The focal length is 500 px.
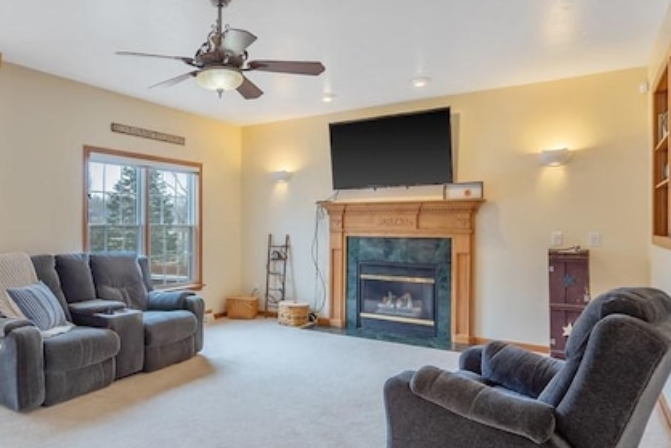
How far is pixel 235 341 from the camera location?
17.1ft

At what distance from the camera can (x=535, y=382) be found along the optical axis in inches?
99.6

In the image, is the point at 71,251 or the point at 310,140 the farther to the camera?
the point at 310,140

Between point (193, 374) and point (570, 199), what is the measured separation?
378 cm

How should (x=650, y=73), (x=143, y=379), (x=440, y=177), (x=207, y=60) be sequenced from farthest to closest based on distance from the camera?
1. (x=440, y=177)
2. (x=650, y=73)
3. (x=143, y=379)
4. (x=207, y=60)

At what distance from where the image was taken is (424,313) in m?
5.71

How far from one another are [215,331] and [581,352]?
4319mm

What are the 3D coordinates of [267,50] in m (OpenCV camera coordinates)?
(-0.54, -1.36, 3.86)

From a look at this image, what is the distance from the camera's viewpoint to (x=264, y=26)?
339 cm

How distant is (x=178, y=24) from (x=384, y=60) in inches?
68.6

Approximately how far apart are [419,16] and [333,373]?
9.22ft

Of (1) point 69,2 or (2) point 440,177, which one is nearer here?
(1) point 69,2

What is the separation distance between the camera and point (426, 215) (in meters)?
5.60

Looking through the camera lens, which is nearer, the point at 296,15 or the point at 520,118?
the point at 296,15

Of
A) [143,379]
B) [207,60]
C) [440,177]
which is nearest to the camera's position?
[207,60]

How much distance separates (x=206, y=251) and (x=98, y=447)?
3.70m

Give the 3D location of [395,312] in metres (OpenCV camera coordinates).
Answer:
(0.66, 1.00, 5.88)

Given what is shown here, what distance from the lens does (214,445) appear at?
276 cm

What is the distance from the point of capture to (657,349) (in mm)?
1847

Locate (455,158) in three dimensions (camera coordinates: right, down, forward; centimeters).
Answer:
(123, -70, 548)

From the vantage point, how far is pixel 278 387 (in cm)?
381

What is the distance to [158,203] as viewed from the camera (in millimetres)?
5630

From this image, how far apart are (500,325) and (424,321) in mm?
775
